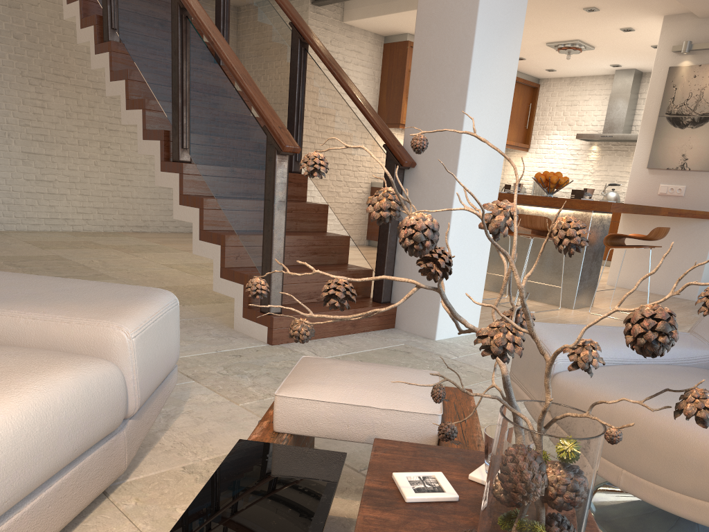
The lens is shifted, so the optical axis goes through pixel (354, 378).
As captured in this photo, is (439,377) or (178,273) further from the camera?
(178,273)

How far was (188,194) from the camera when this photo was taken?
3817 mm

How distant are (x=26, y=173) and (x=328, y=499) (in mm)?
7551

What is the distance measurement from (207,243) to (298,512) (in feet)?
9.47

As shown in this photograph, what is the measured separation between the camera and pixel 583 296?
5.35 meters

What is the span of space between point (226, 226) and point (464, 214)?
4.82 feet

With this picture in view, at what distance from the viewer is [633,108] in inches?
357

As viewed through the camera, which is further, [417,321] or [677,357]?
[417,321]

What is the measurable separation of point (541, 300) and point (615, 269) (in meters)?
2.12

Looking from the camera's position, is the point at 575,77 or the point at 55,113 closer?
the point at 55,113

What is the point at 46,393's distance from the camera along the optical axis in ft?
4.23

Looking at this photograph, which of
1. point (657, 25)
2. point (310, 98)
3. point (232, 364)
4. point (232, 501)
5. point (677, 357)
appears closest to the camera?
point (232, 501)

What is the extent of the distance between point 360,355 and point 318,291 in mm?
699

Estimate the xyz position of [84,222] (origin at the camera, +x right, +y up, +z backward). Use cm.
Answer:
(-345, 200, -771)

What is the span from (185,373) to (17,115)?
5.94 m

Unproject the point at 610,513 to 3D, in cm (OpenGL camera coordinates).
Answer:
(76, -40, -180)

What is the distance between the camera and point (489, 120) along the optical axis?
353cm

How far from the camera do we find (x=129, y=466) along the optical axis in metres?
1.88

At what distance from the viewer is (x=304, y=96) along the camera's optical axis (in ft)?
13.8

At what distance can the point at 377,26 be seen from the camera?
7.75 metres

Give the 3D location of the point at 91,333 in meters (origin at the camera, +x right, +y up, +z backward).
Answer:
(-0.71, 0.12, -1.62)

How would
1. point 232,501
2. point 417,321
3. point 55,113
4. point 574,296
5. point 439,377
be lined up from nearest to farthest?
1. point 232,501
2. point 439,377
3. point 417,321
4. point 574,296
5. point 55,113

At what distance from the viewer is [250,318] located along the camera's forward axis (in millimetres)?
3455
